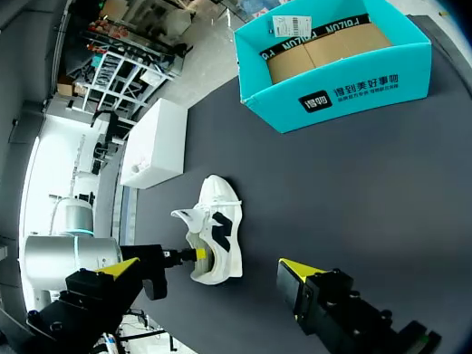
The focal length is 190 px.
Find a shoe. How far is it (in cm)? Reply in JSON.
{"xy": [213, 219], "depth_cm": 44.9}
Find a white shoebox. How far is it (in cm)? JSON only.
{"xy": [155, 147], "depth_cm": 64.3}
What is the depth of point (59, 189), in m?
3.420
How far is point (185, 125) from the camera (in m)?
0.758
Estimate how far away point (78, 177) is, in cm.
354.9
